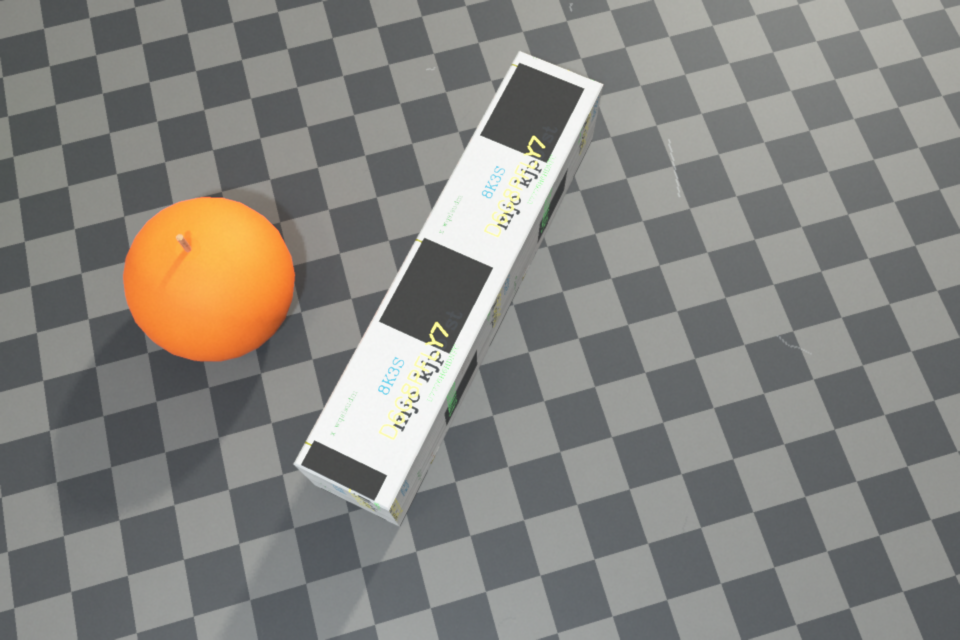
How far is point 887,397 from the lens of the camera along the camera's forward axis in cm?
37.9

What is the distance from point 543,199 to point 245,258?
11.4 cm

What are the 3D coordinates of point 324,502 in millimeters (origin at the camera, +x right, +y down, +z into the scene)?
(-61, 72, 366)

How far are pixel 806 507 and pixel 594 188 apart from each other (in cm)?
15.9

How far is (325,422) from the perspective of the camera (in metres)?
0.330

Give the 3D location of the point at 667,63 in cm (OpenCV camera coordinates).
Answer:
(8.7, -11.9, 43.3)

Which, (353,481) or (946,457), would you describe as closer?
(353,481)

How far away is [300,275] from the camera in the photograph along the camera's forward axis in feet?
1.308

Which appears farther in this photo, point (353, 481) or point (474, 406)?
point (474, 406)

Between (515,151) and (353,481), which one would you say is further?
(515,151)

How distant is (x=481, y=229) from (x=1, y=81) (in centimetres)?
24.7

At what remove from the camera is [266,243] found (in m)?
0.351

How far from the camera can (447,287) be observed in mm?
347

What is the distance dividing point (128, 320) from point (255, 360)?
0.058 metres

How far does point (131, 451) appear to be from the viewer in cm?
37.4

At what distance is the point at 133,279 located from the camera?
0.343 metres

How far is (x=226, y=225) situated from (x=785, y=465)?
23.5cm

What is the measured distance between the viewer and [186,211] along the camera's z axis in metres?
0.348

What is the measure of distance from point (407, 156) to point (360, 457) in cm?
15.2

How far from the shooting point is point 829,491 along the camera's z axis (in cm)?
36.6

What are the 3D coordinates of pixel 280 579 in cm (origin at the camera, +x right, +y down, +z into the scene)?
(-7.6, 9.9, 35.7)
